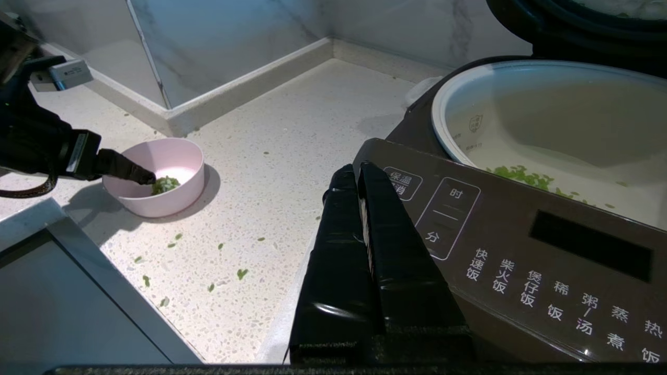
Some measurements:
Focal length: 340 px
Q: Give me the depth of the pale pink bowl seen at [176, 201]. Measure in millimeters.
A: Roughly 405 mm.
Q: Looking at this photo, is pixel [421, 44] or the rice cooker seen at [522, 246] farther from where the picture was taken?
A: Pixel [421, 44].
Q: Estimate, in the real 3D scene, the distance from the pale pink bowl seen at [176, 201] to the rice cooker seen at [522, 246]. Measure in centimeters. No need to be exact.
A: Roughly 38 cm.
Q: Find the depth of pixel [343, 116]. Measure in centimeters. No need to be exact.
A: Roughly 58 cm.
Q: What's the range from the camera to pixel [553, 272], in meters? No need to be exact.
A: Roughly 0.13 m.
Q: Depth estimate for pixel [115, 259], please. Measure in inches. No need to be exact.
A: Roughly 15 in.
